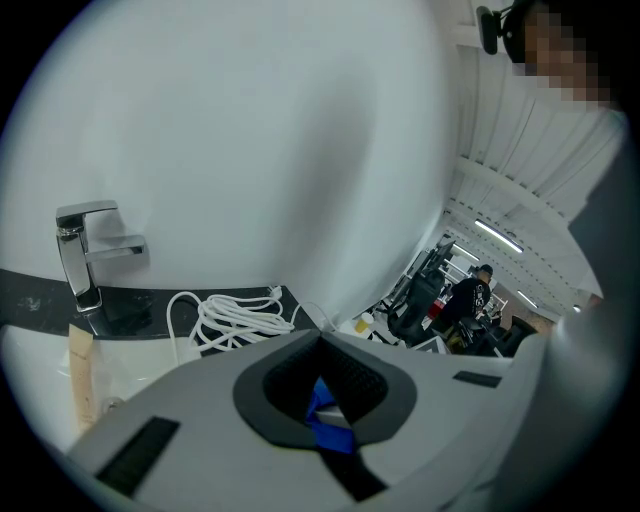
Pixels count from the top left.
Query: I need the actual distance from the surface at (294, 134) to the surface at (330, 259), not the on-screen one.
Result: 651 millimeters
Query: I need the actual distance from the surface at (218, 329) to the surface at (257, 350), not the on-screen one.
Result: 337 millimeters
Query: I need the actual distance from the surface at (208, 202) to the surface at (460, 268), not the on-screen one.
Result: 6816 millimeters
Query: Could you estimate how far the surface at (218, 329) is from the camera?
Result: 300 millimeters
Query: Depth to the surface at (257, 350), please.
Result: 71 millimeters
Query: I want to know how far the surface at (460, 268) is from the camera.
Result: 4400 millimeters
